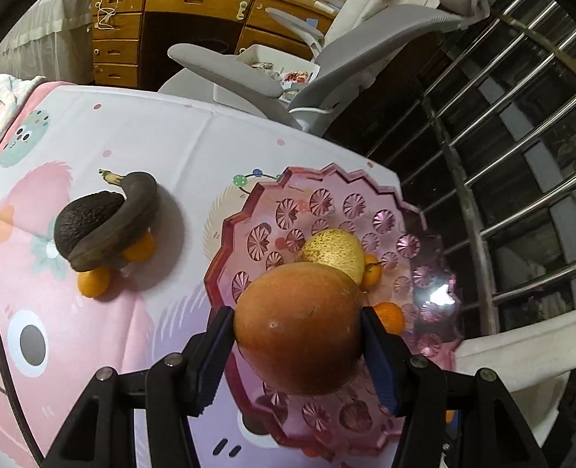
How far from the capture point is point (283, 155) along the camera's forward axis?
327mm

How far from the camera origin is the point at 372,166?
39.2 centimetres

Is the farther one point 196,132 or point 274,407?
point 196,132

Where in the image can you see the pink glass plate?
(335, 192)

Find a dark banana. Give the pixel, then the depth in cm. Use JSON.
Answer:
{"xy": [131, 216], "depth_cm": 16.9}

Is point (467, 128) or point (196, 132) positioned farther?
point (467, 128)

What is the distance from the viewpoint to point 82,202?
15.9 centimetres

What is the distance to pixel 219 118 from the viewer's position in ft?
1.041

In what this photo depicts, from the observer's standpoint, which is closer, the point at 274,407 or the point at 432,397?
the point at 432,397

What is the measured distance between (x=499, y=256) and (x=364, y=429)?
36.2cm

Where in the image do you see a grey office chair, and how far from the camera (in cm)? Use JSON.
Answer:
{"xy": [243, 73], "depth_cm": 36.5}

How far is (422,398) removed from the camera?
5.2 cm

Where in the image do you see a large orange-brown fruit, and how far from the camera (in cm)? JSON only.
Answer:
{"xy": [298, 326], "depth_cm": 8.7}

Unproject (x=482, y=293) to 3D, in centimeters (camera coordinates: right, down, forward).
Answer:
(31.2, 9.1, 30.5)

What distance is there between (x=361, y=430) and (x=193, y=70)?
55.0cm

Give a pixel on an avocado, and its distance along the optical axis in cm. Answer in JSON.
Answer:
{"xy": [83, 221], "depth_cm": 15.3}

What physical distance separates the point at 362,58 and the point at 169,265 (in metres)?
0.426

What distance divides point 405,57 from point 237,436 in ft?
3.021

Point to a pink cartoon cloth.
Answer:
[91,135]

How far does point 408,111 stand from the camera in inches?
24.88

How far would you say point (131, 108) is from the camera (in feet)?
0.900

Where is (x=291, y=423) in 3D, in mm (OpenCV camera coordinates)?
(2, 132, 139)

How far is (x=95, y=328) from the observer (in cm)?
16.5
